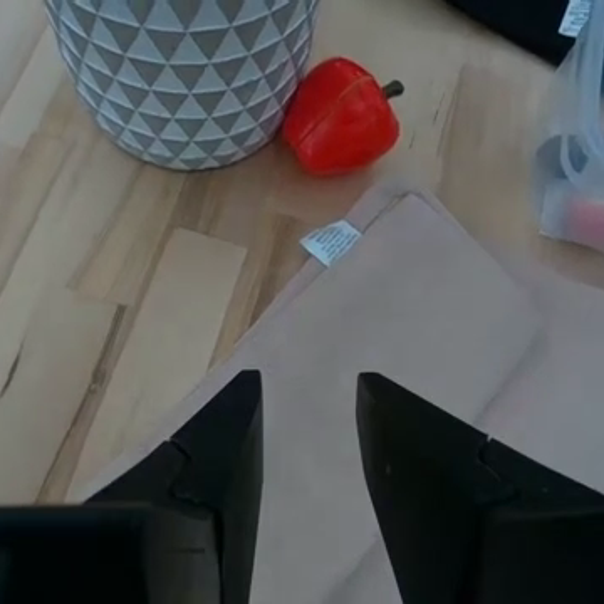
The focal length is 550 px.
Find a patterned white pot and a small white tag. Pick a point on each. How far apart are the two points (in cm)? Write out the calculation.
Patterned white pot: pixel (183, 76), depth ≈ 23.3 cm
Small white tag: pixel (333, 240), depth ≈ 28.9 cm
Difference across the image ≈ 9.6 cm
Depth difference = 28.9 - 23.3 = 5.6 cm
Distance = √(difference across the image² + depth difference²) = √(9.6² + 5.6²) = 11.1 cm
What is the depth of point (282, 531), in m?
0.25
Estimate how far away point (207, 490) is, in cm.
6.1
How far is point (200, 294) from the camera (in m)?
0.29
